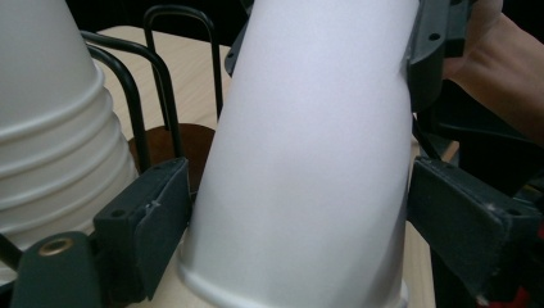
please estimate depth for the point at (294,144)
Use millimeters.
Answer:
76
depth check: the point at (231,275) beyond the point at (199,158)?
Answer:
No.
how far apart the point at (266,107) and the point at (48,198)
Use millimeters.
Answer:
102
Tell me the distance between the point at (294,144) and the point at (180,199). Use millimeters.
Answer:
40
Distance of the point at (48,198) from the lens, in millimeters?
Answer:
114
